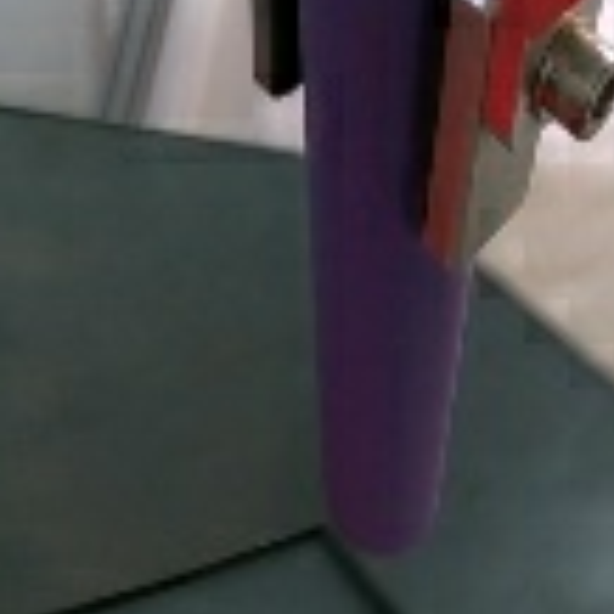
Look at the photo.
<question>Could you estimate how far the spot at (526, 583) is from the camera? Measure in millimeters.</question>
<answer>about 575 millimeters</answer>
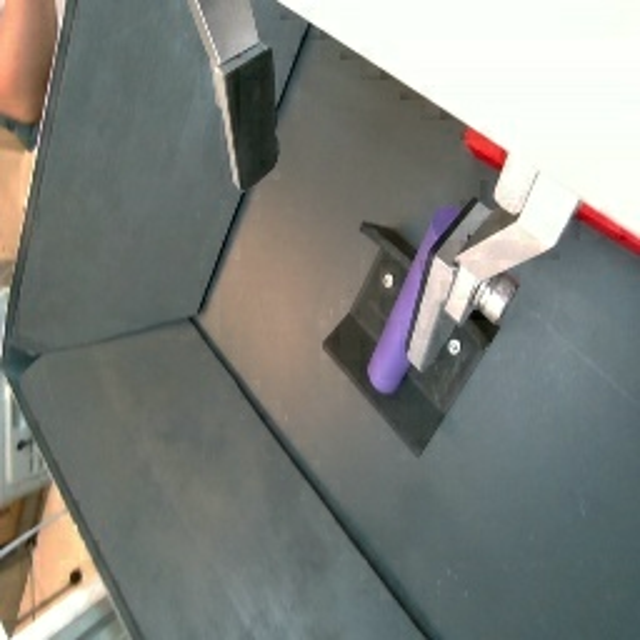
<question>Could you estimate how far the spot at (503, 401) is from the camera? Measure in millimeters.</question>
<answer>about 340 millimeters</answer>
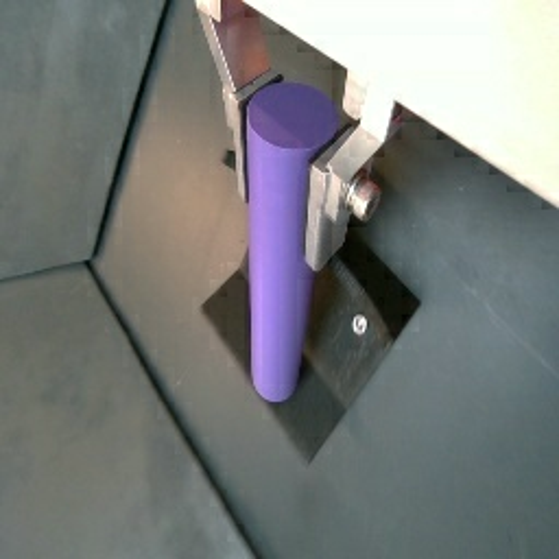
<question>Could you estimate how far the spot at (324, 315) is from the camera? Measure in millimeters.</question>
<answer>about 247 millimeters</answer>
